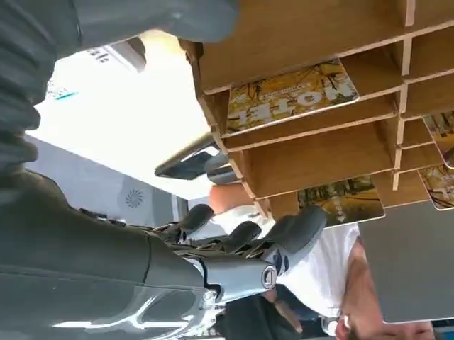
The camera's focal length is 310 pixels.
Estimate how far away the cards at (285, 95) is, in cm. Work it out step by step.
True size ≈ 5.5 cm
Endpoints: (228, 110), (349, 79)
Size in the image = sqrt((349 - 228)^2 + (110 - 79)^2) = 125 px
Depth = focal length * true size / size in the image = 310 * 5.5 / 125 = 13.6 cm
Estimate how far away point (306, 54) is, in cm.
14.7
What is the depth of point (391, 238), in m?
0.38
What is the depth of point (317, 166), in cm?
23.1
